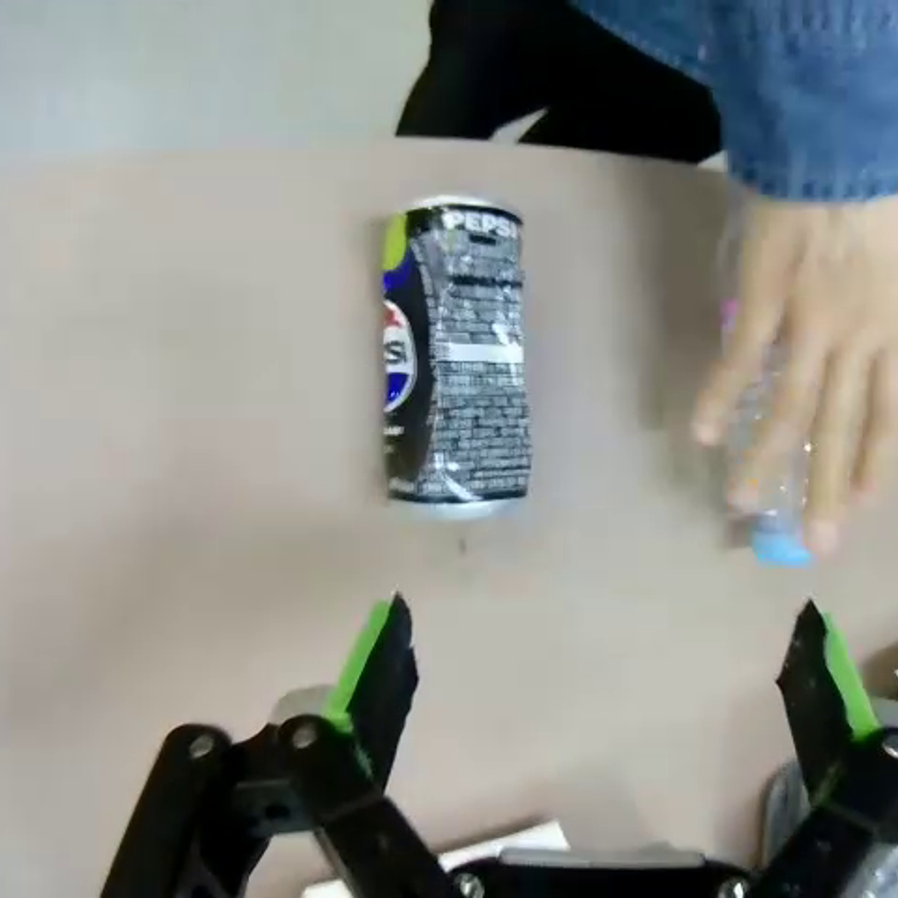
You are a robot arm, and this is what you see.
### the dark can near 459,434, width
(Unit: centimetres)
approx. 5.4 cm

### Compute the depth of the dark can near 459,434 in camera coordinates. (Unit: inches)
approx. 9.2 in

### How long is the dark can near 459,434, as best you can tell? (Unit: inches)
approx. 4.4 in

